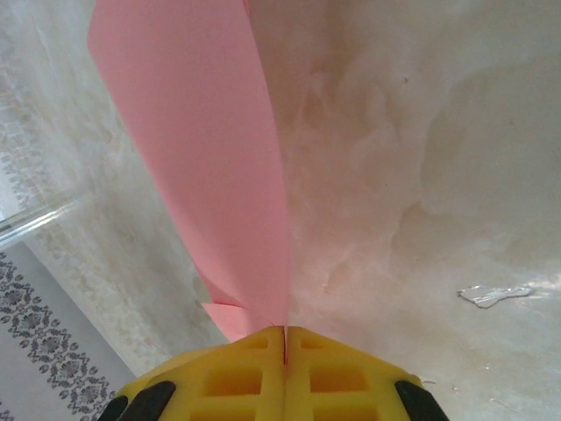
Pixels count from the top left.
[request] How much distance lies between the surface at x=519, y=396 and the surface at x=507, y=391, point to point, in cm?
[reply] 0.3 cm
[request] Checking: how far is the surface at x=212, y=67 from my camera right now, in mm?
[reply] 107 mm
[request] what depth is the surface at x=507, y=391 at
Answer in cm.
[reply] 10.2 cm
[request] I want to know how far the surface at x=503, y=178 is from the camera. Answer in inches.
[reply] 2.9 in
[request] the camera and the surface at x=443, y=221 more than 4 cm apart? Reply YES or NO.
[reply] YES
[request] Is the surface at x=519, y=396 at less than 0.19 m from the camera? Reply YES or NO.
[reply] YES
